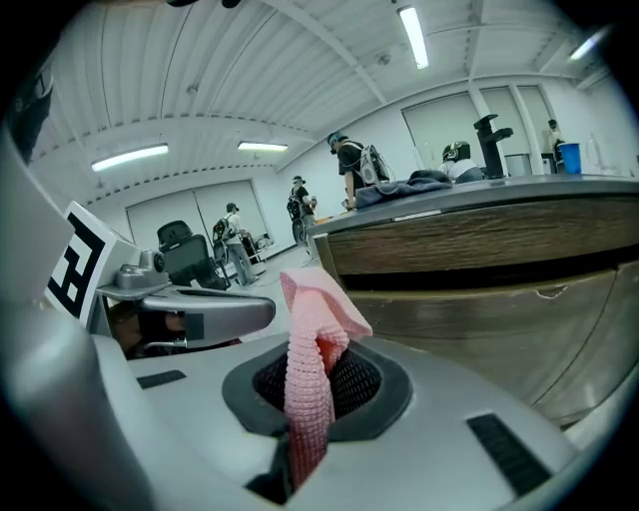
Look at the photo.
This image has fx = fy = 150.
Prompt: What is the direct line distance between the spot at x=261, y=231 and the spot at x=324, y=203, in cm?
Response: 203.0 cm.

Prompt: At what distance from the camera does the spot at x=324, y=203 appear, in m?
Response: 4.104 m.

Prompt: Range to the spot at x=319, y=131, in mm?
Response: 3229 mm.

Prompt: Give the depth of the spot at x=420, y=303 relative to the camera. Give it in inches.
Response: 5.5 in.

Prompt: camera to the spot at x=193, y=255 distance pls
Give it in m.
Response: 1.121 m.

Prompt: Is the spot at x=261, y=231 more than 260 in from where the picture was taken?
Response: Nope.

